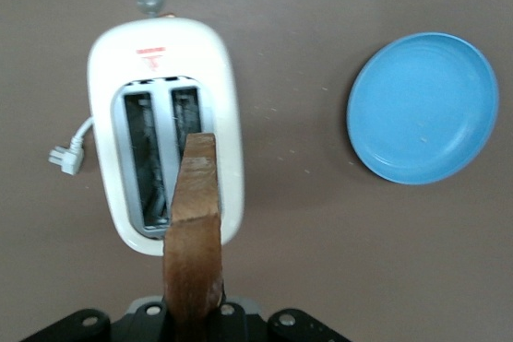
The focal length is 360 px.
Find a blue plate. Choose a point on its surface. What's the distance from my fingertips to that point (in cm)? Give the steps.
Where the fingertips would meet: pixel (198, 281), depth ≈ 16.4 cm
Blue plate: pixel (422, 111), depth ≈ 48.0 cm
Ahead = object depth − fingertip depth = 48.0 − 16.4 = 31.6 cm
Right of the fingertips ≈ 28.3 cm
Down from the fingertips ≈ -11.1 cm
Distance = √(ahead² + right² + down²) = √(31.6² + 28.3² + (-11.1)²) = 43.8 cm
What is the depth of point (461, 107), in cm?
47.8
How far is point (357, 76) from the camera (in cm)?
47.3
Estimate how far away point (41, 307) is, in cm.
53.2
